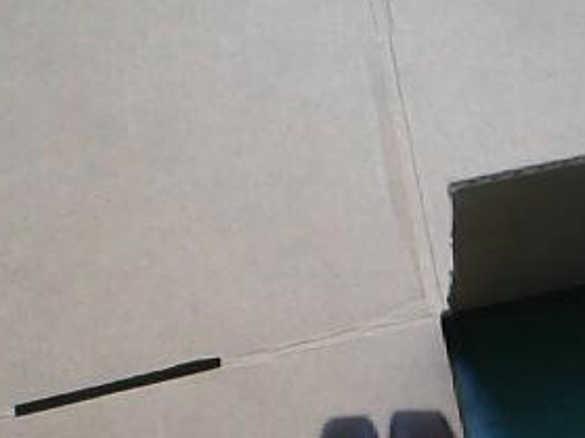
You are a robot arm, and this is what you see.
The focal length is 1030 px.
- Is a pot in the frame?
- no
